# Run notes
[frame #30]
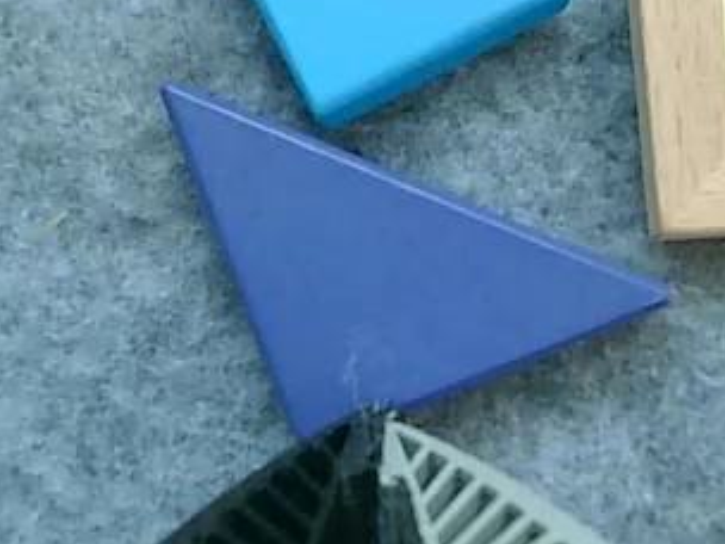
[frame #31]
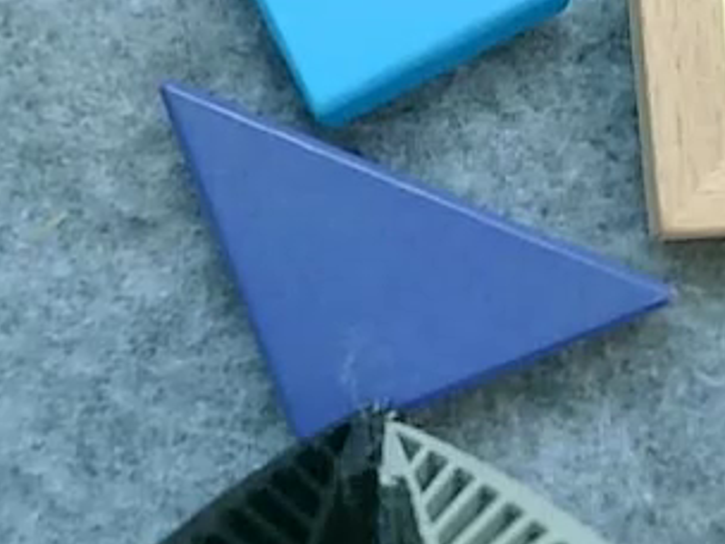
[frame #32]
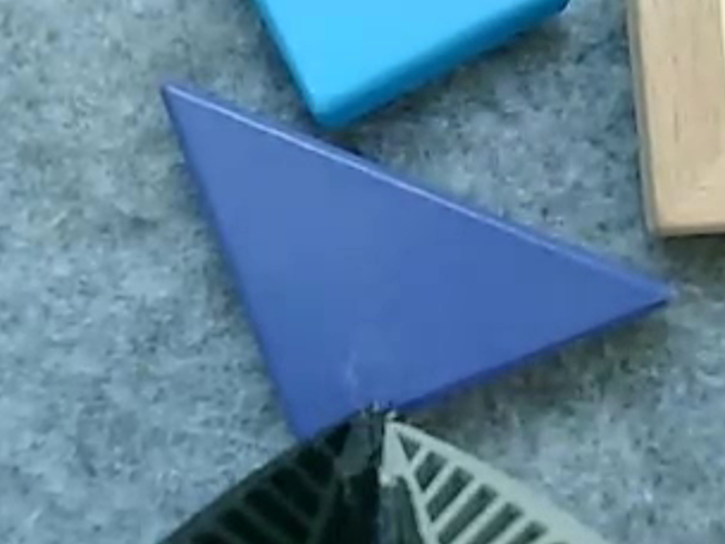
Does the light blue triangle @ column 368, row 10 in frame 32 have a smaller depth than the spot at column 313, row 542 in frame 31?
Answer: No.
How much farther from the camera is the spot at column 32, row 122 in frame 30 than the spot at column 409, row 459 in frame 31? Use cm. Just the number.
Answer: 2.0
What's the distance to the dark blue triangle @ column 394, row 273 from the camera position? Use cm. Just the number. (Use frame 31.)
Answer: 12.4
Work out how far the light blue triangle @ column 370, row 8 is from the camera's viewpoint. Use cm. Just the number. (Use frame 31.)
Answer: 12.8
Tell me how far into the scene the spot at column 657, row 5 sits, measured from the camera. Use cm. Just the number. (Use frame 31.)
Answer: 12.3
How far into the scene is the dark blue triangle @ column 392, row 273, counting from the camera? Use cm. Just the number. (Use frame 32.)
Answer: 12.4
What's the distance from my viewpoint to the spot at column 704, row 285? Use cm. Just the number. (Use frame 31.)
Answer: 12.8
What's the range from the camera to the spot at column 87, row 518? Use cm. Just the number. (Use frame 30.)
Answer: 13.6
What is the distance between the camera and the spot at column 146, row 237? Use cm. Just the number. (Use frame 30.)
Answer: 13.7
